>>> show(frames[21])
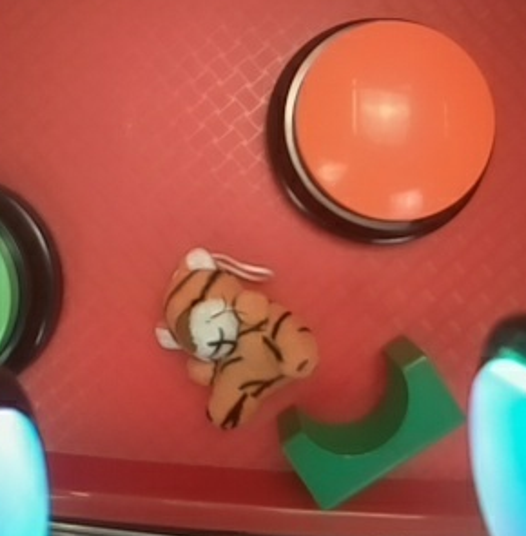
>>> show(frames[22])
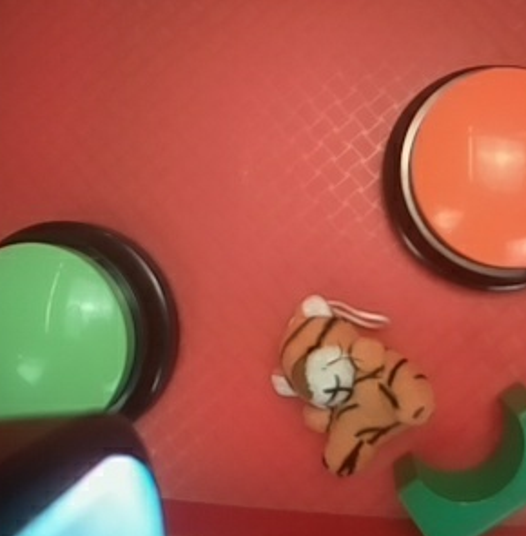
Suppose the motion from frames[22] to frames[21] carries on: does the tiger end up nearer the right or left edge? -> left
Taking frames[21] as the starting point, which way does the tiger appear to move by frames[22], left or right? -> right
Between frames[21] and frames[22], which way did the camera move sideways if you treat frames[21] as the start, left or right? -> left
